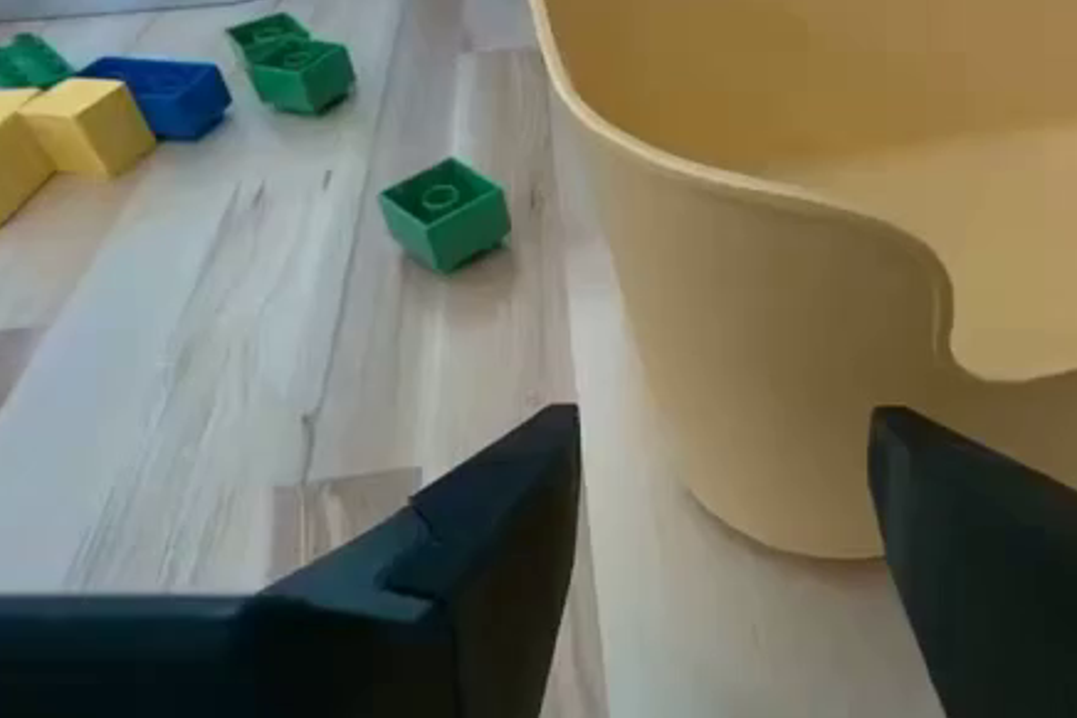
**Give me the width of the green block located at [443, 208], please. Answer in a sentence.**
The green block located at [443, 208] measures 3.6 centimeters across.

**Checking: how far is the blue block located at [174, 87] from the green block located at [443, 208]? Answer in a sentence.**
The Euclidean distance from the blue block located at [174, 87] to the green block located at [443, 208] measures 16.1 centimeters.

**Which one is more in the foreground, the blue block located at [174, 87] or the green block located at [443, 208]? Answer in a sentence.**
Between the green block located at [443, 208] and the blue block located at [174, 87], the nearer to the camera turns out to be the green block.

